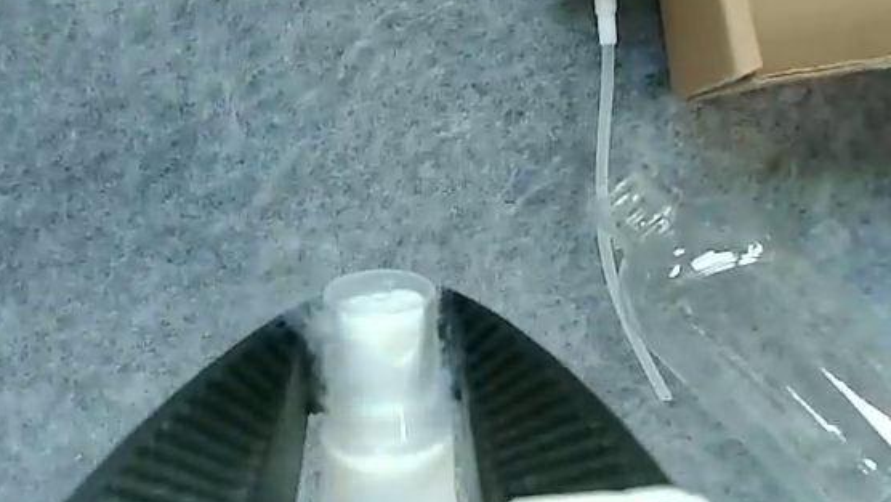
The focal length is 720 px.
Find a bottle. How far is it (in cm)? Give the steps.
Location: (782, 353)
Edges: (716, 416), (840, 291)
Size in pixels = sqrt((840 - 716)^2 + (416 - 291)^2) = 176 px
True size ≈ 4.4 cm
Distance = focal length * true size / size in pixels = 720 * 4.4 / 176 = 18.0 cm
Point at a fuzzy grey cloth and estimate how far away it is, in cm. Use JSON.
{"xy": [194, 72], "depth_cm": 19.7}
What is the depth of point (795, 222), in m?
0.18
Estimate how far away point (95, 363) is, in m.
0.20
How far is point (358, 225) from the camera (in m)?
0.20
